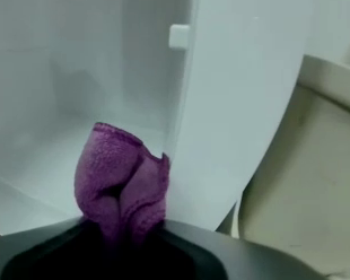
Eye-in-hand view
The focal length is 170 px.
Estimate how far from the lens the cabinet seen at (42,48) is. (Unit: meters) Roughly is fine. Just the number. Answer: 0.18
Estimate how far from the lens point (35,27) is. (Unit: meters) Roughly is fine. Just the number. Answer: 0.16
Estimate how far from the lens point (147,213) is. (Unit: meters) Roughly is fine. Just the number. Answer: 0.09
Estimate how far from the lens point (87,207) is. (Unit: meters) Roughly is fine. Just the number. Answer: 0.08
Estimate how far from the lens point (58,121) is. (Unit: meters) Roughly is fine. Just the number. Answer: 0.24
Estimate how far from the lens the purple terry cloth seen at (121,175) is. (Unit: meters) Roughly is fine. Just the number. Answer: 0.09
